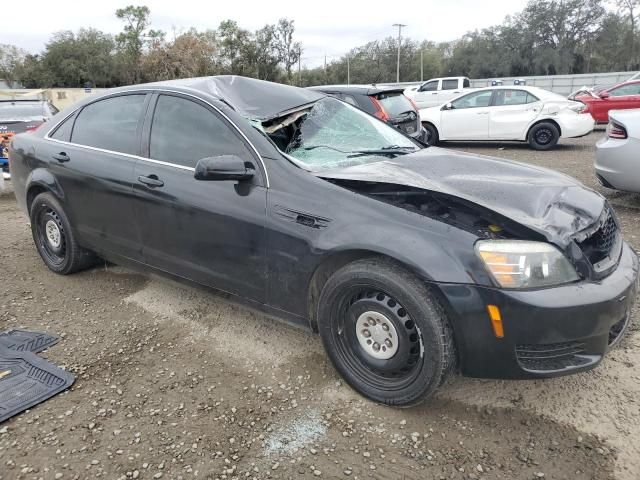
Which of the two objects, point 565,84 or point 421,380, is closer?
point 421,380

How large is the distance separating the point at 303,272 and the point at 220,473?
40.7 inches

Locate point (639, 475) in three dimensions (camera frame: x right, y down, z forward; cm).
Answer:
(134, 99, 206)

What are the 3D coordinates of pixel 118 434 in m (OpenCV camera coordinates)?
(-0.98, 0.95, 2.39)

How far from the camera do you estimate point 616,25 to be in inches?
1747

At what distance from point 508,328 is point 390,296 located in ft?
1.79

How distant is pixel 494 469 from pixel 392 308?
81 centimetres

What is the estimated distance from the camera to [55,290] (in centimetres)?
406

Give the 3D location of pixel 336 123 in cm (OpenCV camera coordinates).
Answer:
(12, -82, 346)

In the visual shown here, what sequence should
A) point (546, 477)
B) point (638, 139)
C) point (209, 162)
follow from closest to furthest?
1. point (546, 477)
2. point (209, 162)
3. point (638, 139)

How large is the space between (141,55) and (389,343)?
184 ft

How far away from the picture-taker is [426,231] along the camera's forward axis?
228 cm

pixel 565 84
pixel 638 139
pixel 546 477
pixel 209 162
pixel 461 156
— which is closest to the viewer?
pixel 546 477

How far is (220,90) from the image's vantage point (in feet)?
10.7

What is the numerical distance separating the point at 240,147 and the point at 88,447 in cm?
174

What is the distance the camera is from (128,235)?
3506 mm

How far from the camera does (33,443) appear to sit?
2.35 m

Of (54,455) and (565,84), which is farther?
(565,84)

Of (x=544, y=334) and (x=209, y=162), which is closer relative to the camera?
(x=544, y=334)

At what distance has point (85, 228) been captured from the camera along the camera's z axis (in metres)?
3.84

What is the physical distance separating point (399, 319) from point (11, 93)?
3316 centimetres

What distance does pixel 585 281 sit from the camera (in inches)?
87.8

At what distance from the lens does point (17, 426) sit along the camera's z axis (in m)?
2.47
